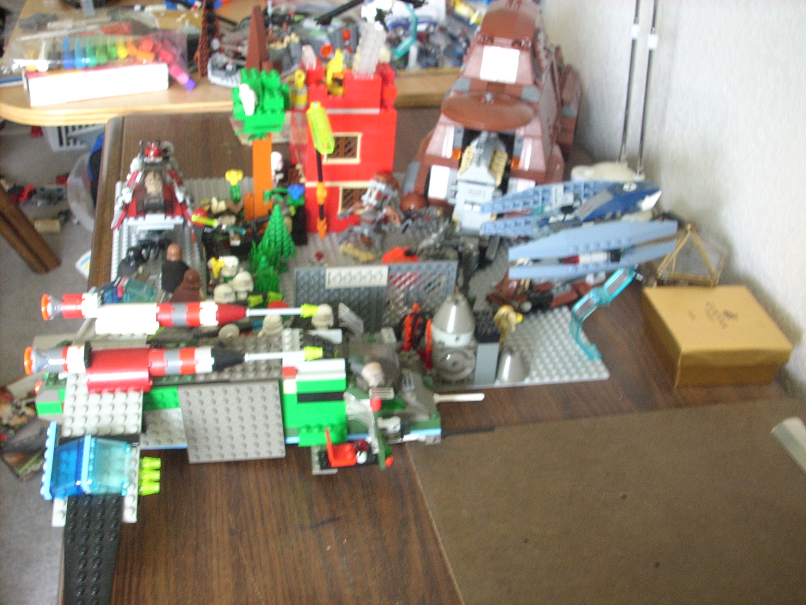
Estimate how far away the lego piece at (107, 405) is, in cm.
67.1
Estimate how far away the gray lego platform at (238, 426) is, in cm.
70.0
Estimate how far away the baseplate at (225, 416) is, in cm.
70.0
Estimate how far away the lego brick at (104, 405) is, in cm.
67.1
